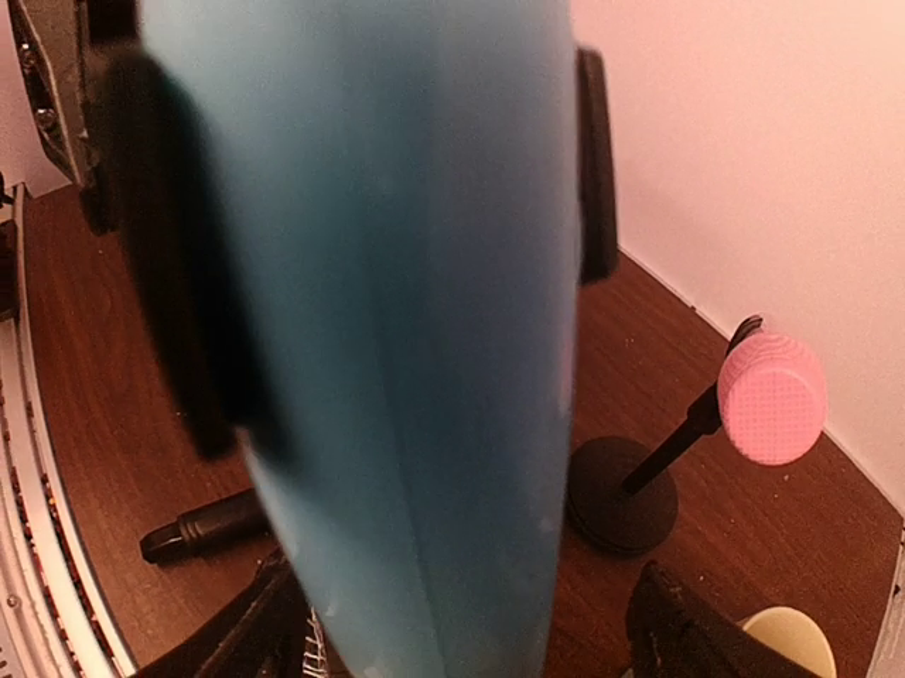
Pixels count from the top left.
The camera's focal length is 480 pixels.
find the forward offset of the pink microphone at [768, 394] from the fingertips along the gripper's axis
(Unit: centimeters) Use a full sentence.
Along the tool axis, the pink microphone at [768, 394] sits beyond the tool tip by 5.1 cm.
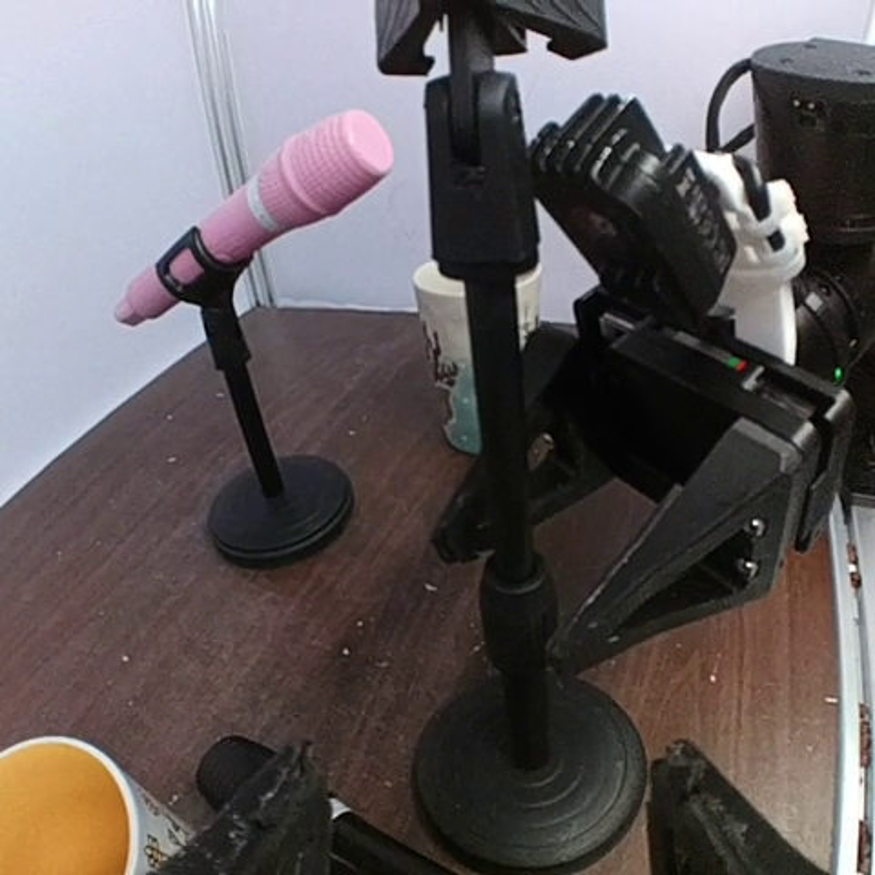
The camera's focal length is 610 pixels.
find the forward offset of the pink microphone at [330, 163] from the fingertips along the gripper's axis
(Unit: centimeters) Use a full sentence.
Along the tool axis, the pink microphone at [330, 163] sits beyond the tool tip by 21.4 cm.
